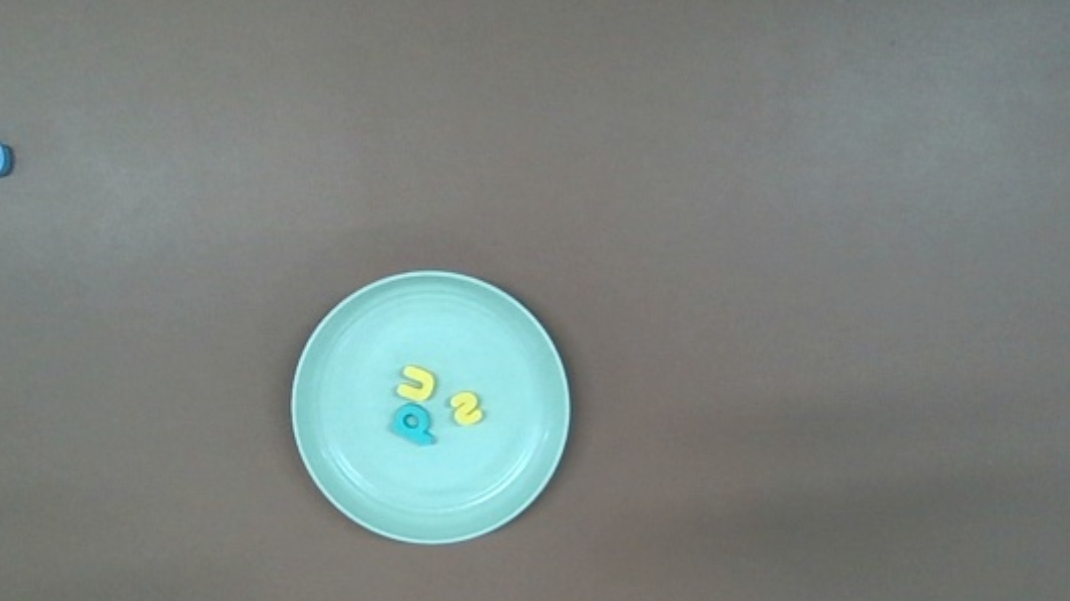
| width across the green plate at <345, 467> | 8 inches |
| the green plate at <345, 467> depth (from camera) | 23 inches |
